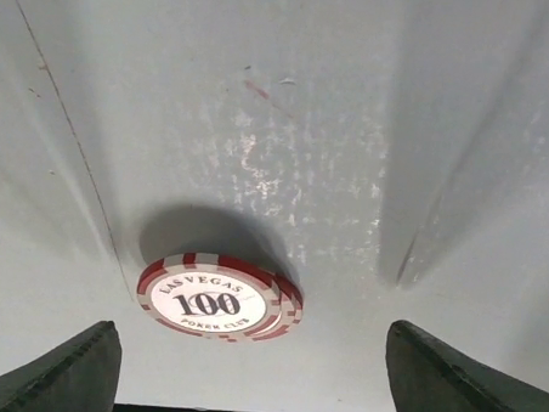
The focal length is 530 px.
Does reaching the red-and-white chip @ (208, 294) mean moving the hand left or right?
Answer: left
